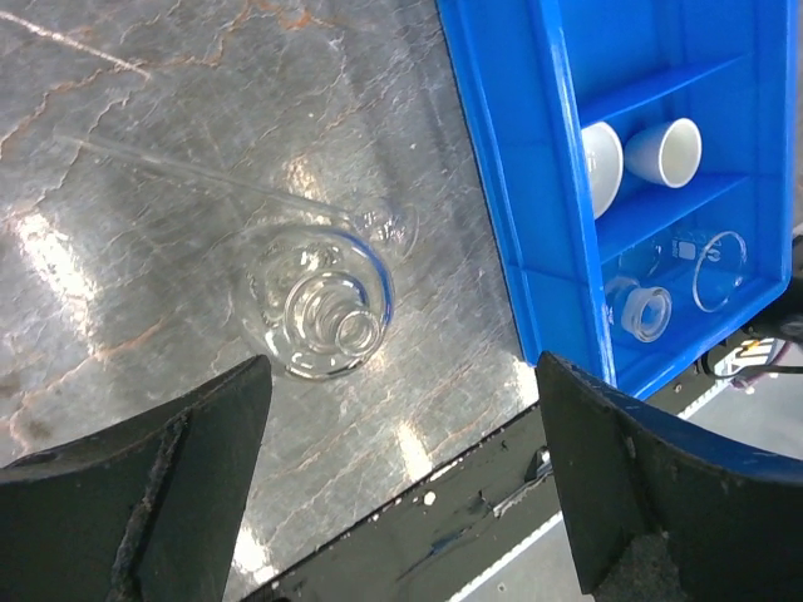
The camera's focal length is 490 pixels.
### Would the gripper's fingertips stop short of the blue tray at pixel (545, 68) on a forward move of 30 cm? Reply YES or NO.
NO

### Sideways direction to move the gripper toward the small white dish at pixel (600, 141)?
right

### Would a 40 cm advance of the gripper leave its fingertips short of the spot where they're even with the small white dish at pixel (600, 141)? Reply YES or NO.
NO

